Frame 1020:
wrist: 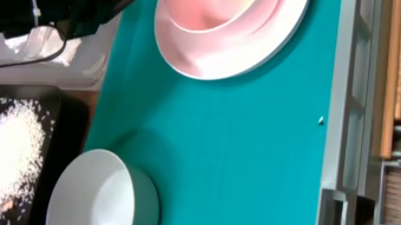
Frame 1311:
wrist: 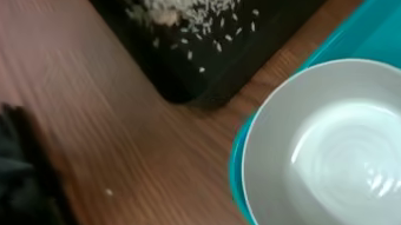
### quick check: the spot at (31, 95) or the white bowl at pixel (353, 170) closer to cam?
Pretty sure it's the white bowl at pixel (353, 170).

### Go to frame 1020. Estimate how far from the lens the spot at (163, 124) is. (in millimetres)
424 mm, roughly.

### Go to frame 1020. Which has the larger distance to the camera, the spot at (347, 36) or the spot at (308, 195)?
The spot at (308, 195) lies farther out.

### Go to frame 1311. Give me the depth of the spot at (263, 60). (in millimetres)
Approximately 285 mm.

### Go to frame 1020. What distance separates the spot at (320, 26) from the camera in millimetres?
The depth is 341 mm.

